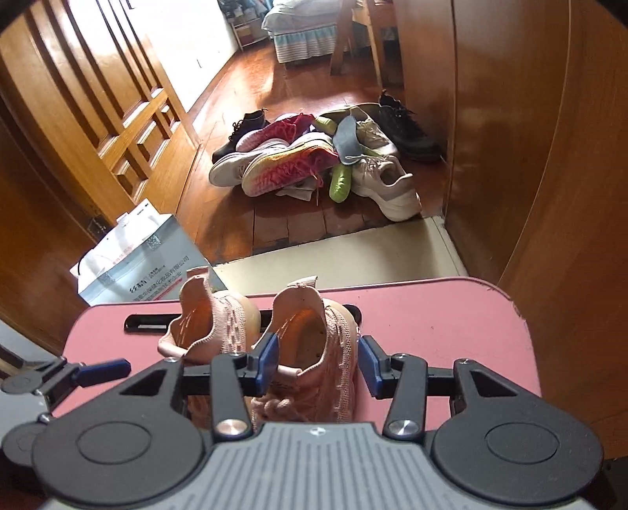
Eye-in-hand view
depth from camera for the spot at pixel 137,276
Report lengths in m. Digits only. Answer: 0.417
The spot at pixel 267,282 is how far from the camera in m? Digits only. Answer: 0.636
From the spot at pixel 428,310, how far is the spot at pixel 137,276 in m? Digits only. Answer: 0.431
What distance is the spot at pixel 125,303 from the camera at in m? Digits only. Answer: 0.338
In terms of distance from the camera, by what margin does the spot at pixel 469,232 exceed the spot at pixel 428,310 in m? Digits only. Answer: 0.252
